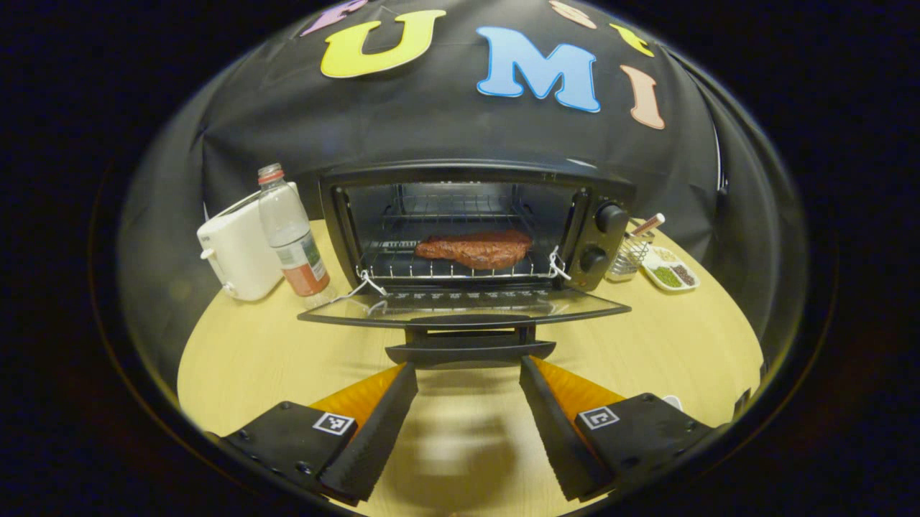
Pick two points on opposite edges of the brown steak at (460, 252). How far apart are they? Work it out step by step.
Actual size ≈ 16.8 cm
Opposite edges: (418, 256), (529, 247)
Size in pixels = √((529 − 418)² + (256 − 247)²) = 111 px
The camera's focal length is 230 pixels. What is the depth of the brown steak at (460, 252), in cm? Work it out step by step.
Distance from the camera = focal length × actual size ÷ size in pixels = 230 × 16.8 ÷ 111 = 34.8 cm
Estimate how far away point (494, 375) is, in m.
0.215
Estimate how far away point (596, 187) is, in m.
0.202
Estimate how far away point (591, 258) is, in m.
0.255
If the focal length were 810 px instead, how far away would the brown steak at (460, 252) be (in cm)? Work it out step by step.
Distance from the camera = focal length × actual size ÷ size in pixels = 810 × 16.8 ÷ 111 = 122.6 cm
